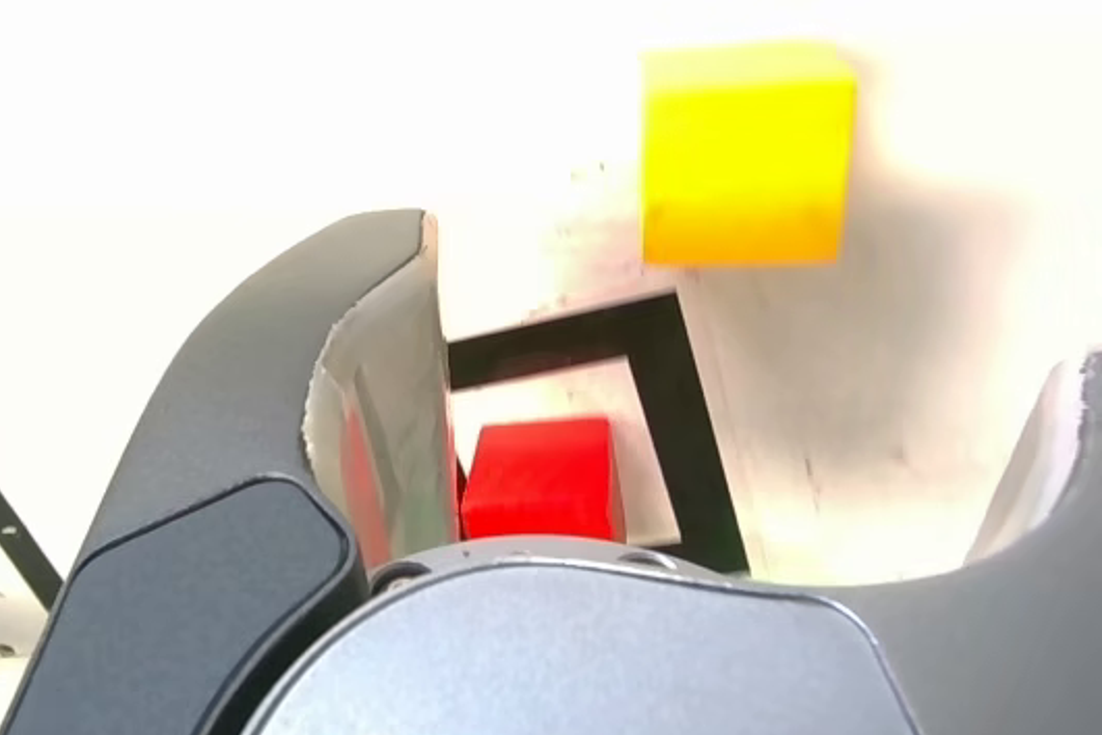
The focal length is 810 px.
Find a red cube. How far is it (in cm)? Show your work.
Pixel: (542, 478)
Endpoints: (470, 479), (617, 479)
Span in pixels = 617 - 470 = 147 px
True span ≈ 4.2 cm
Depth = focal length · true span / span in pixels = 810 · 4.2 / 147 = 23.1 cm
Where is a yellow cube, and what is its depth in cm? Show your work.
Pixel: (750, 125)
Endpoints: (644, 153), (847, 153)
Span in pixels = 847 - 644 = 203 px
True span ≈ 4.0 cm
Depth = focal length · true span / span in pixels = 810 · 4.0 / 203 = 16.0 cm
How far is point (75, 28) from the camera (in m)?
0.23
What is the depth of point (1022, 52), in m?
0.18
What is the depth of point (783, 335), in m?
0.22
